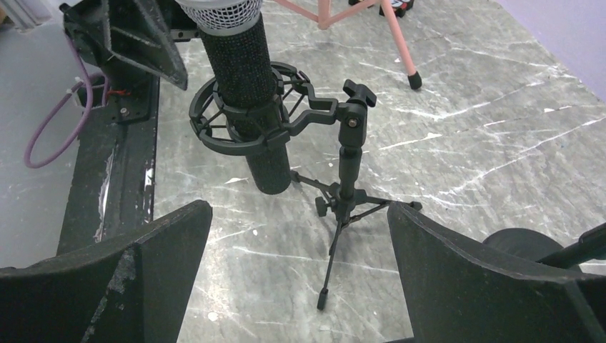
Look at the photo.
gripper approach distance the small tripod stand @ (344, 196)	100 millimetres
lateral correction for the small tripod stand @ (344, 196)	right
